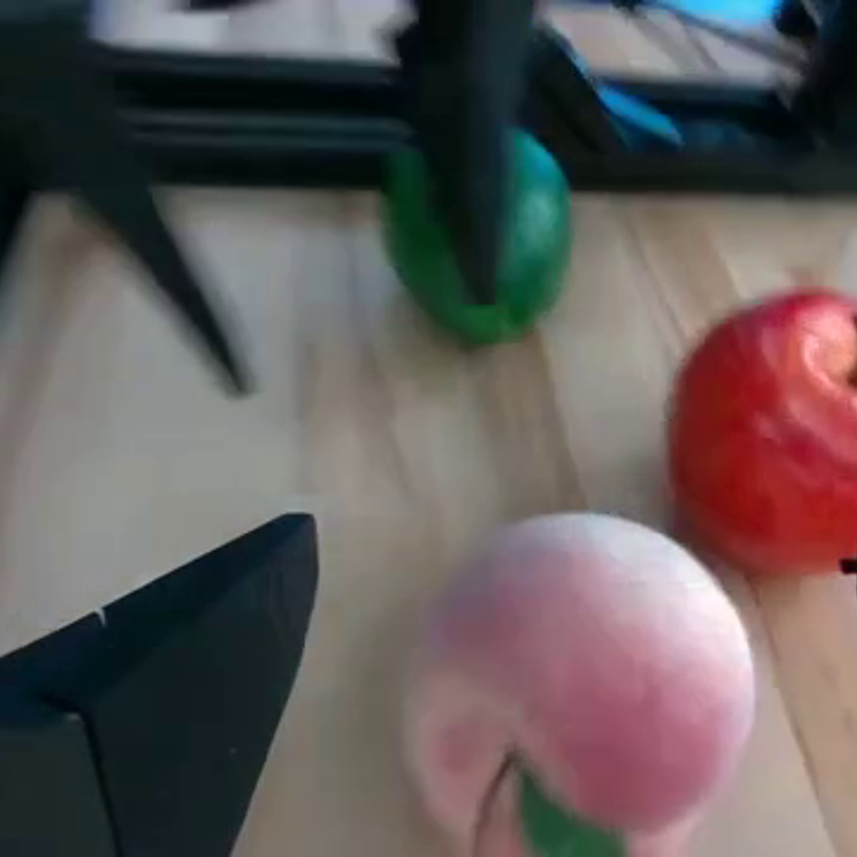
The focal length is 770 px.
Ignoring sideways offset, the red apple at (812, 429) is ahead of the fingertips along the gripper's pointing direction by 9.3 centimetres.
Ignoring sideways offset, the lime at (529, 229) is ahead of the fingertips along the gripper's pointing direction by 17.5 centimetres.
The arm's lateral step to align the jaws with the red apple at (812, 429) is 6.3 centimetres to the right.
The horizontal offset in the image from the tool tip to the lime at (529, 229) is 1.2 centimetres to the left.
